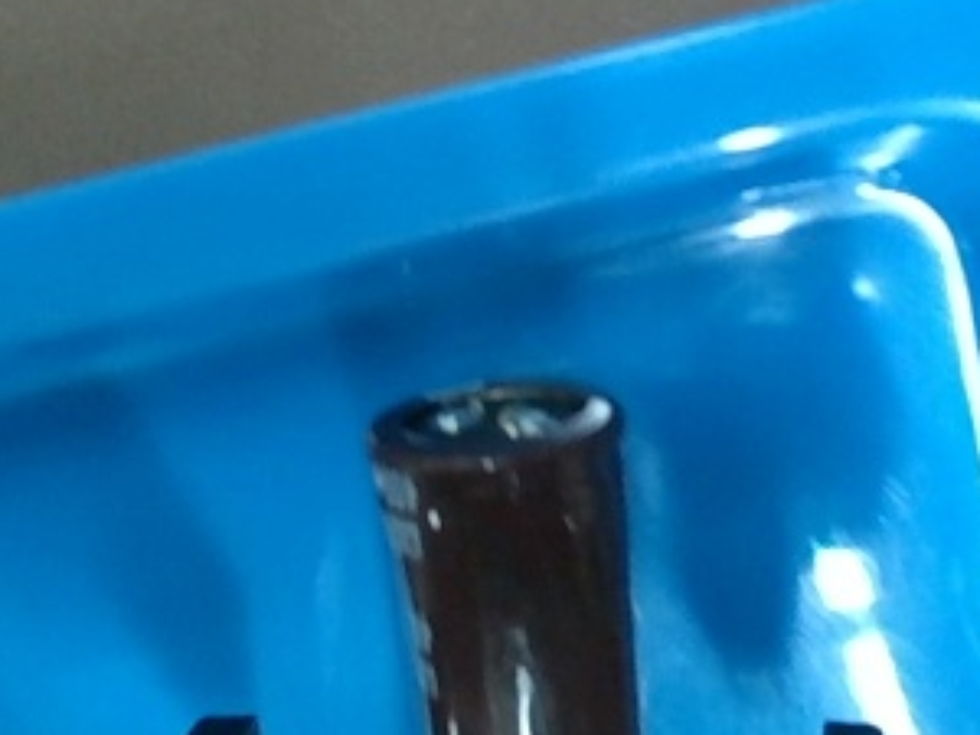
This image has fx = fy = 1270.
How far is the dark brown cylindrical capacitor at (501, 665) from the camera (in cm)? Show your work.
True size ≈ 2.4 cm
Edges: (419, 671), (631, 656)
Size in the image = √((631 − 419)² + (671 − 656)²) = 213 px
Depth = focal length × true size / size in the image = 1270 × 2.4 / 213 = 14.3 cm
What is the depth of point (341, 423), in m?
0.158
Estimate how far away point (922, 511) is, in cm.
16.5
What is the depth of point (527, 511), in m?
0.135
